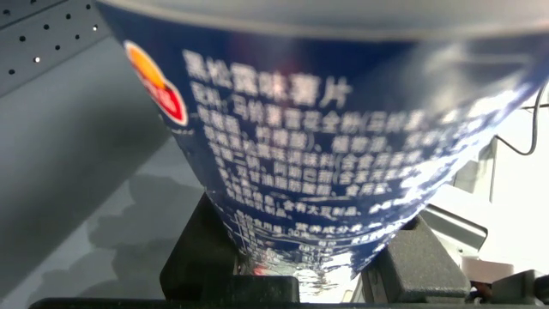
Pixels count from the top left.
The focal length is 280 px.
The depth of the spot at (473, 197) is 17.3 inches.
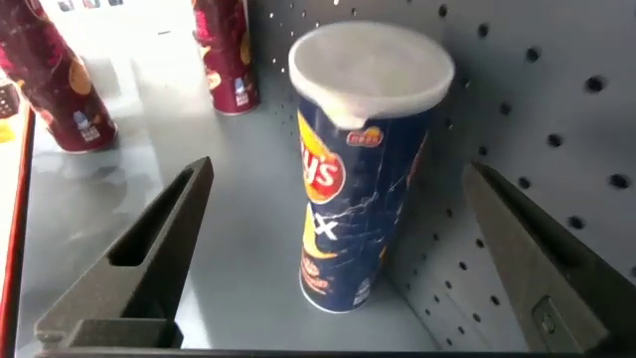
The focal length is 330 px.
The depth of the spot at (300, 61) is 5.4 inches.
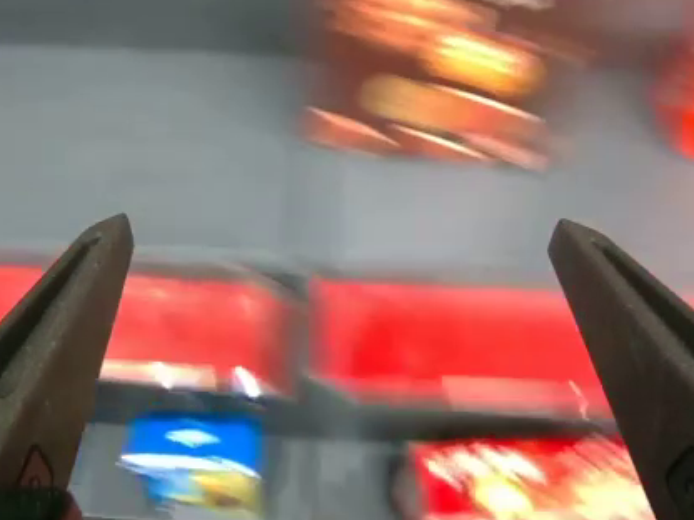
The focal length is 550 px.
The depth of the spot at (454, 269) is 7.1 inches.
